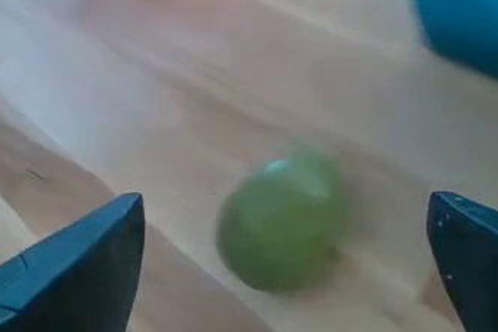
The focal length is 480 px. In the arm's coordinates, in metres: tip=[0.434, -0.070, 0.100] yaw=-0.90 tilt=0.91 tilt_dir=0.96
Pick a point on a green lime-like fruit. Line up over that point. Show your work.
Green lime-like fruit: pixel (281, 231)
Spot straight below the gripper: (363, 292)
Gap right in the picture ≈ -0.023 m
Gap up in the picture ≈ 0.017 m
Picture right, in the arm's axes = (cos(yaw), sin(yaw)) = (cos(-0.90), sin(-0.90)) = (0.622, -0.783)
Picture up, in the arm's axes = (-sin(yaw), cos(yaw)) = (0.783, 0.622)
Move = gap right × picture right + gap up × picture up = -0.023 × (0.622, -0.783) + 0.017 × (0.783, 0.622) = (-0.001, 0.029) m
Goal = tip + move = (0.434, -0.070) + (-0.001, 0.029) = (0.433, -0.041) m
Length of the move = √((-0.001)² + 0.029²) = 0.029 m
Lined up before moving (within 0.02 m)? 0.029 ≥ 0.02, so no
